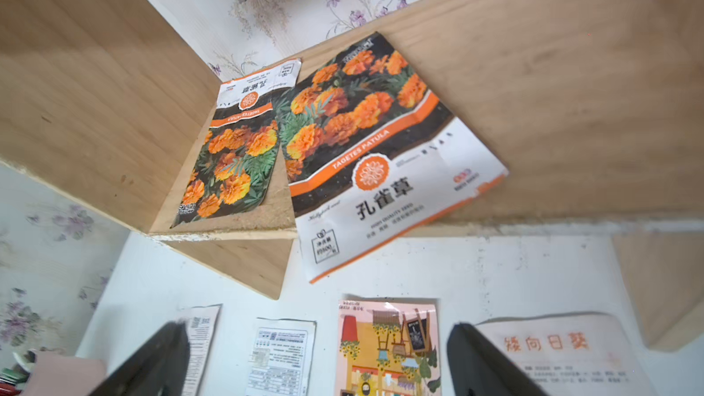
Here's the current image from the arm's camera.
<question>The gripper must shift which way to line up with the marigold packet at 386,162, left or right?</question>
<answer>Should be right.</answer>
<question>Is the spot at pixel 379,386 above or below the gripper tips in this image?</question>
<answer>In the image, the spot at pixel 379,386 is below the gripper tips.</answer>
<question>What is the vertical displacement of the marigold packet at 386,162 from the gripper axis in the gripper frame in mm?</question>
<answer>A correction of 11 mm up.</answer>
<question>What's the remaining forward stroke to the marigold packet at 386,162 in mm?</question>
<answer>100 mm ahead.</answer>
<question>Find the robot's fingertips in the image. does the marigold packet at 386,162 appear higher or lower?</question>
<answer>The marigold packet at 386,162 is higher in the image.</answer>
